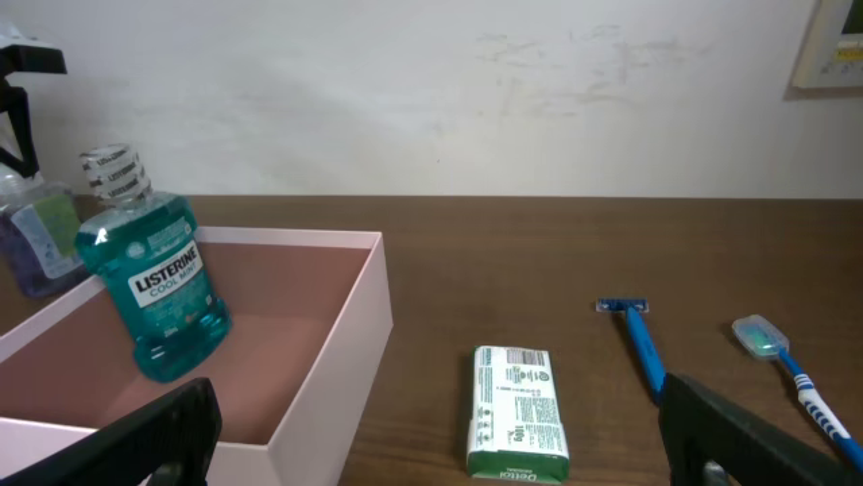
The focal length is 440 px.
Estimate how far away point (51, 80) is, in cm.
62.6
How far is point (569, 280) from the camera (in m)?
0.434
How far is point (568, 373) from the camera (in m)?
0.326
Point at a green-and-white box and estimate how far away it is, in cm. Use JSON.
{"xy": [517, 438], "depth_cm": 24.7}
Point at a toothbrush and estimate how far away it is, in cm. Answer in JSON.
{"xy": [762, 339], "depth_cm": 32.8}
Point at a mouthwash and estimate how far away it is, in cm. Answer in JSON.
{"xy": [136, 245], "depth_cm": 28.5}
